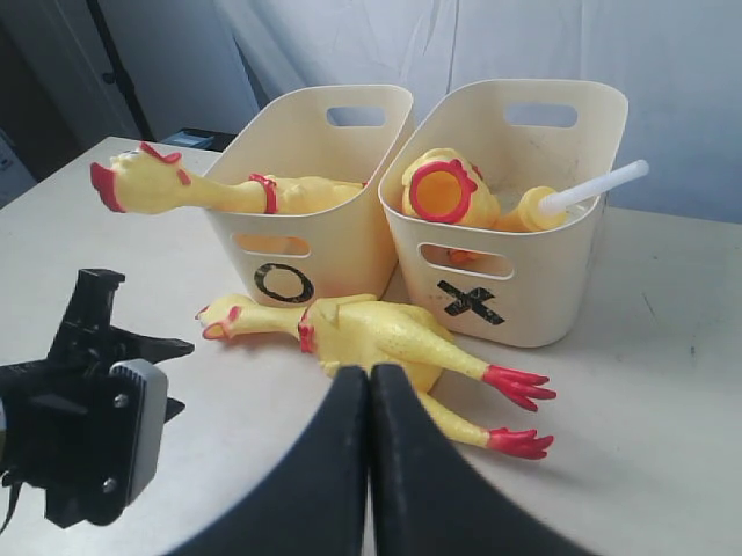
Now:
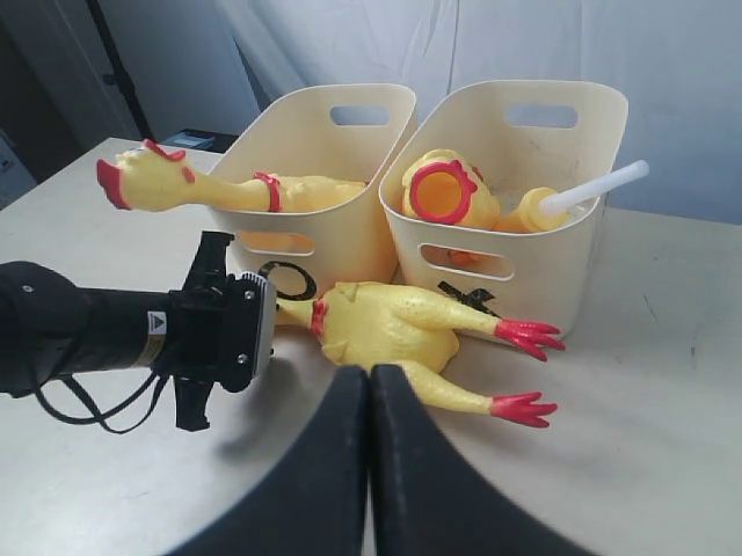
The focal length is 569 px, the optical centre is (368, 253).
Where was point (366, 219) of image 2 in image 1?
[365, 220]
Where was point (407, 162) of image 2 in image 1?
[407, 161]
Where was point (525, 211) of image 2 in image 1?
[525, 210]
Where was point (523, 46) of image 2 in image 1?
[523, 45]
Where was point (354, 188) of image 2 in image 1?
[351, 189]
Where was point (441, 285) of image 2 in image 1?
[440, 284]
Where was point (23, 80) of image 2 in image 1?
[23, 79]
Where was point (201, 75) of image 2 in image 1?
[200, 75]
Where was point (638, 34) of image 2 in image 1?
[638, 33]
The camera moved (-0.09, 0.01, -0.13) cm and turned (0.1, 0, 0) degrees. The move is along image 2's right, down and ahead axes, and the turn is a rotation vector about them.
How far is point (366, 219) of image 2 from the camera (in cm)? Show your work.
Same point in image 1: (365, 220)
Lens distortion: small
With the camera's turn undone = (365, 220) rotated by (-0.1, 0, 0) degrees = (365, 221)
Parallax in y = 221 - 219 = 2 px, too small to triangulate
Estimated depth ≈ 50.8 cm
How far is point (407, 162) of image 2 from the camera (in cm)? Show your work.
Same point in image 1: (407, 161)
Lens distortion: small
With the camera's turn undone = (407, 161) rotated by (-0.1, 0, 0) degrees = (407, 162)
Parallax in x = 407 - 407 = 0 px, too small to triangulate
Estimated depth ≈ 53.3 cm
